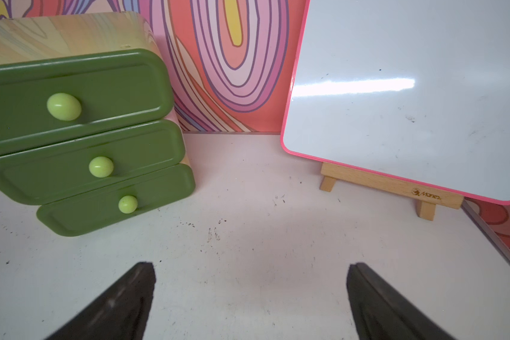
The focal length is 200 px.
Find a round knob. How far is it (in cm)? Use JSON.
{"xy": [63, 106], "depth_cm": 18.6}
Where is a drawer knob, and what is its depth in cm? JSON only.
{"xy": [101, 167], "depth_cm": 23.5}
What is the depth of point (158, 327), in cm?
23.0
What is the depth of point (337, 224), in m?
0.320
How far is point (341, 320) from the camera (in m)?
0.234
